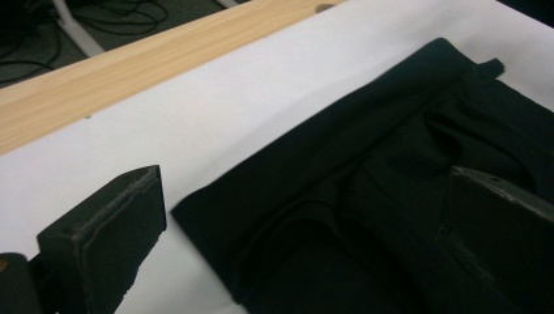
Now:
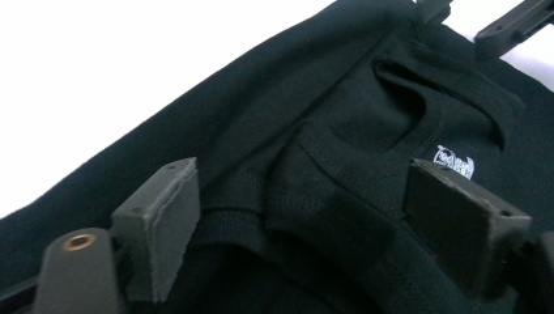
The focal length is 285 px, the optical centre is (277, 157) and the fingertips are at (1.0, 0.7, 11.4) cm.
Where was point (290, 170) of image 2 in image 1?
[356, 183]
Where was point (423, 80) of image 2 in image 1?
[465, 132]
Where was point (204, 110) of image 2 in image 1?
[302, 142]
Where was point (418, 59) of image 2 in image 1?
[464, 115]
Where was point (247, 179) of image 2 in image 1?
[329, 187]
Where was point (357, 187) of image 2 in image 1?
[401, 199]
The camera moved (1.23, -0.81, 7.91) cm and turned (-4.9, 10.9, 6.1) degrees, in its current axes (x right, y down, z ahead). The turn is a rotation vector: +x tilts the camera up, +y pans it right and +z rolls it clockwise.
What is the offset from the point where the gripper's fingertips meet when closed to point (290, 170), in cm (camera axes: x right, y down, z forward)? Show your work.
In image 1: (356, 183)
Lens distortion: small
With the camera's turn undone = (356, 183) rotated by (4.9, -10.9, -6.1) degrees = (301, 153)
Shift in y = 153 - 170 = -17 px
Pixels from centre = 153 - 157 = -4 px
Depth = (focal length * move down - pixels from centre * move ahead) / shift = (285 * (-0.81) - (-4) * 7.91) / (-17) = (-230.85 - (-31.64)) / (-17) = -199.21 / (-17) = 11.7 cm
Right of the camera = (x - centre x) * depth / focal length = (290 - 277) * 11.7 / 285 = 0.5 cm
Down from the camera = (y - centre y) * depth / focal length = (170 - 157) * 11.7 / 285 = 0.5 cm
From the fingertips = (right, down, depth) - fingertips = (0.5, 0.5, 11.7) - (1.0, 0.7, 11.4) = (-0.5, -0.2, 0.3) cm
Would the fingertips close on that exact spot? yes
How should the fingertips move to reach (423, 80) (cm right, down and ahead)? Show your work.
In image 1: (465, 132)
Lens distortion: small
With the camera's turn undone = (465, 132) rotated by (4.9, -10.9, -6.1) degrees = (393, 95)
Shift in x = 393 - 423 = -30 px
Pixels from centre = 393 - 277 = 116 px
Depth = (focal length * move right - pixels from centre * move ahead) / shift = (285 * 1.23 - 116 * 7.91) / (-30) = (350.55 - 917.56) / (-30) = -567.01 / (-30) = 18.9 cm
Right of the camera = (x - centre x) * depth / focal length = (423 - 277) * 18.9 / 285 = 9.7 cm
Down from the camera = (y - centre y) * depth / focal length = (80 - 157) * 18.9 / 285 = -5.1 cm
From the fingertips = (right, down, depth) - fingertips = (9.7, -5.1, 18.9) - (1.0, 0.7, 11.4) = (8.7, -5.8, 7.5) cm
Would the fingertips close on that exact spot? no
